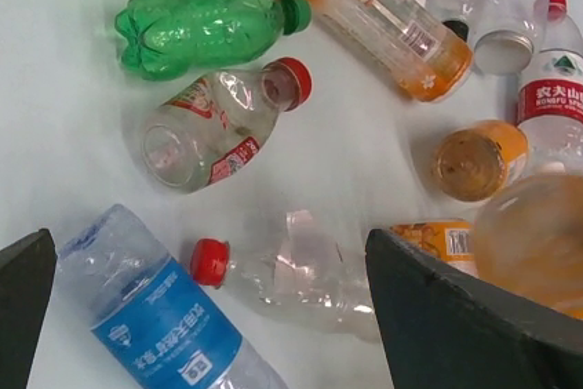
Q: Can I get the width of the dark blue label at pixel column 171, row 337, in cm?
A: 5.9
